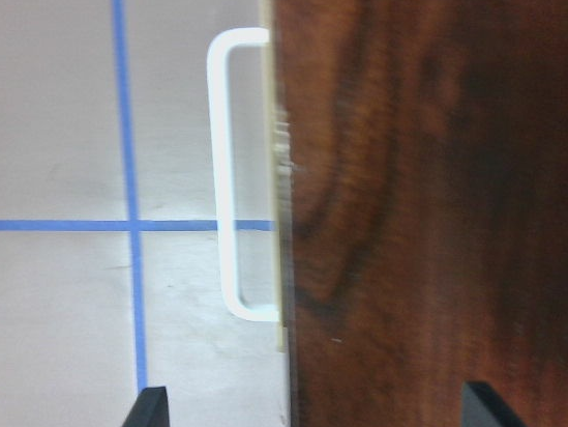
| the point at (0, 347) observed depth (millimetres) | 456 |
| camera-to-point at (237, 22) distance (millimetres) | 421 |
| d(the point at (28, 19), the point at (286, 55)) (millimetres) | 311 |
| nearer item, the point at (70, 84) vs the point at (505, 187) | point at (505, 187) |
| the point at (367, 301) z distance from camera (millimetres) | 242 |
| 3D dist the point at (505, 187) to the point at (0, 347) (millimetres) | 464 |
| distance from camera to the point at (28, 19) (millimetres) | 418 |
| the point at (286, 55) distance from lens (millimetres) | 225 |
